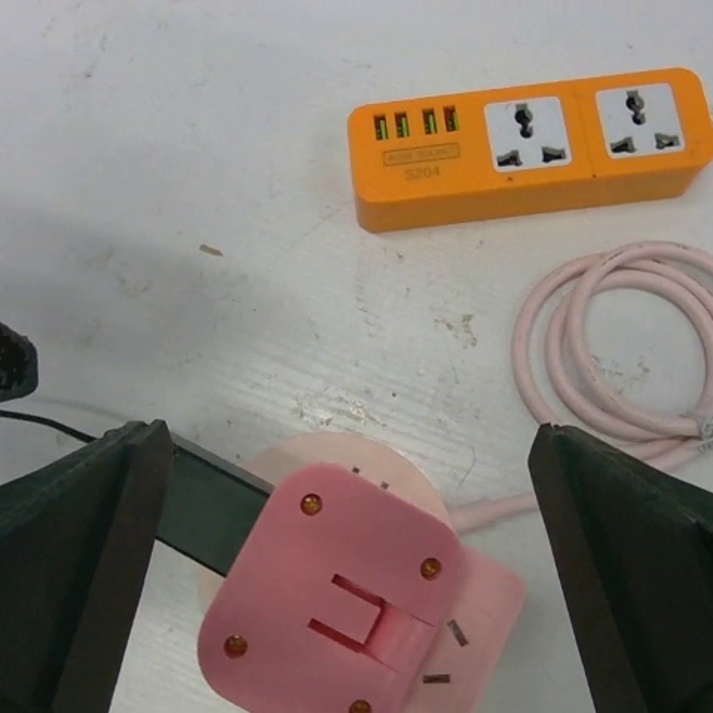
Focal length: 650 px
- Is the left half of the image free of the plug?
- No.
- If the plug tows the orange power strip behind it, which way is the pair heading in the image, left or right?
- Left.
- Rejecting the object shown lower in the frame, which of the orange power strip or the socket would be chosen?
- The orange power strip.
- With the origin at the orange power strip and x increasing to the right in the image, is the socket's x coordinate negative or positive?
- Negative.
